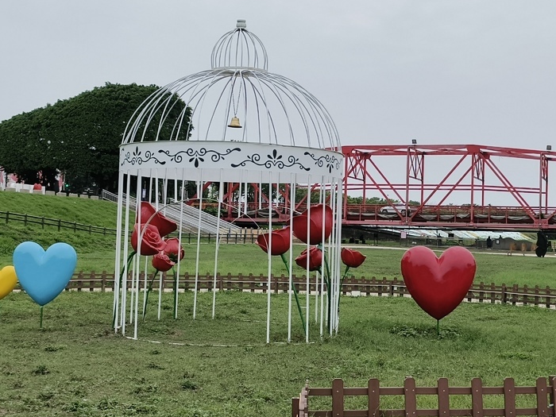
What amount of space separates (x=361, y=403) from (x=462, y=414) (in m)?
1.47

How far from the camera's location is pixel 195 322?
16.2m

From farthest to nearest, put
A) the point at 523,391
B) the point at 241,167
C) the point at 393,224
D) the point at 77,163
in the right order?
the point at 77,163 > the point at 393,224 > the point at 241,167 > the point at 523,391

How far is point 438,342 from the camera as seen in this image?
1382cm

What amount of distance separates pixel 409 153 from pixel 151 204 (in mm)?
40743

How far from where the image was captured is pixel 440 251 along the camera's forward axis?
162 feet

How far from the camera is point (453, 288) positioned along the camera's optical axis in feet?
45.2

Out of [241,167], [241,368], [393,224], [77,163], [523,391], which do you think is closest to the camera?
[523,391]

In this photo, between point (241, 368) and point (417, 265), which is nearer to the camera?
point (241, 368)

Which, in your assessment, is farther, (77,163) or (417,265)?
(77,163)

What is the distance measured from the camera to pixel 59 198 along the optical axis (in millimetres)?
55650

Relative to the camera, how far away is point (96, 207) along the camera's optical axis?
57.2 m

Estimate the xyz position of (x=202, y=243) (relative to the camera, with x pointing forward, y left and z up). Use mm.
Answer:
(44287, 4636, -2141)

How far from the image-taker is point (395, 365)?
37.8 ft

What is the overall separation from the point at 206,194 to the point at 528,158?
24.8 metres

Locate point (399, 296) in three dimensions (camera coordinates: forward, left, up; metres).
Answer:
(22.87, -3.90, -2.82)

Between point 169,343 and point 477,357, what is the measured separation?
558 cm

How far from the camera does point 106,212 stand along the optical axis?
56841 millimetres

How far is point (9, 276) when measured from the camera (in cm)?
1622

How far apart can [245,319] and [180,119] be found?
5.08 m

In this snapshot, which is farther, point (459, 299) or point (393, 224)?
point (393, 224)

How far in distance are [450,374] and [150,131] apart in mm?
48164

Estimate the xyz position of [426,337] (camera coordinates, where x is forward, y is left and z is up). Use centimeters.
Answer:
(1442, -301, -260)
